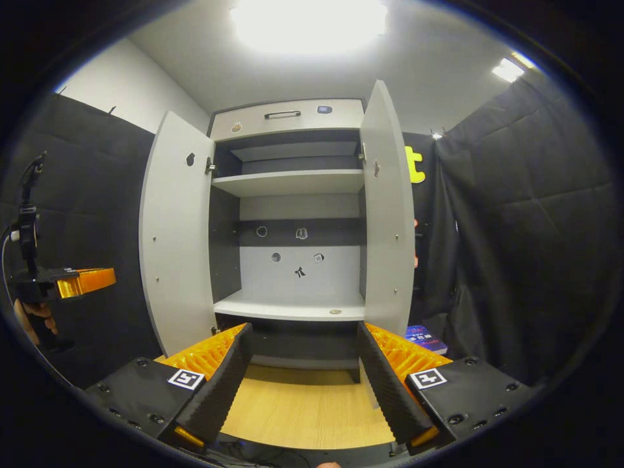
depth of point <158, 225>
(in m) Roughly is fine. Approximately 0.15 m
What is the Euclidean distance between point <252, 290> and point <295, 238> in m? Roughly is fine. Approximately 0.13 m
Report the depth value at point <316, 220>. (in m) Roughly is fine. Approximately 0.34 m
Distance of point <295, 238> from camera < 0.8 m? Yes
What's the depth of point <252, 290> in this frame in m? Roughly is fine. Approximately 0.34 m
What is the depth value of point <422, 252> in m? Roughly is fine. Approximately 0.43 m
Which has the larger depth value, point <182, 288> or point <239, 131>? Point <239, 131>
